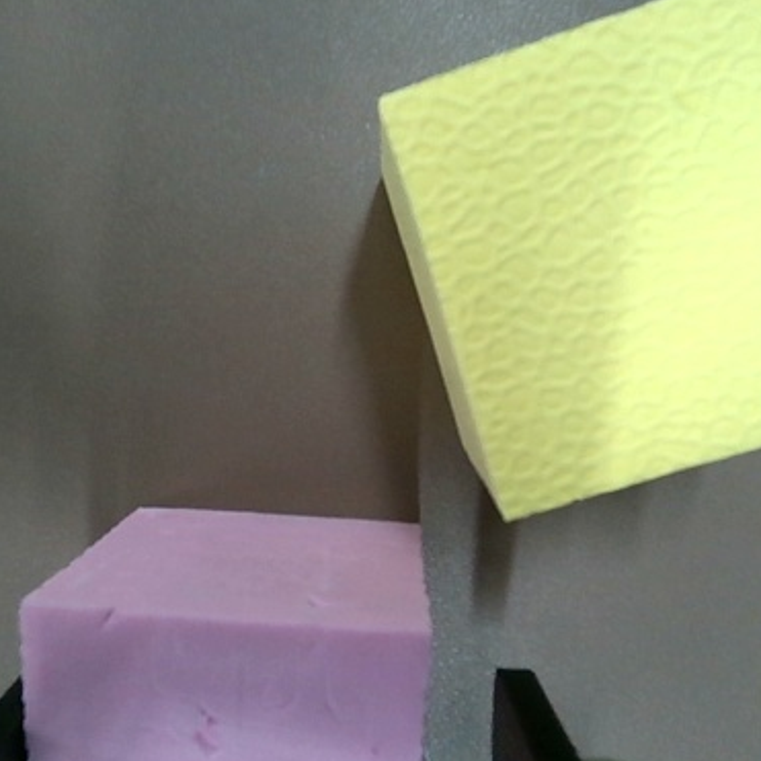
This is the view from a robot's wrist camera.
To bring the tool in line with the yellow block @ (645, 199), nudge it right.
The gap from the gripper tips to the pink block @ (226, 665) is around 2 in.
In the camera picture, the jaws need to travel toward the yellow block @ (645, 199) by going up.
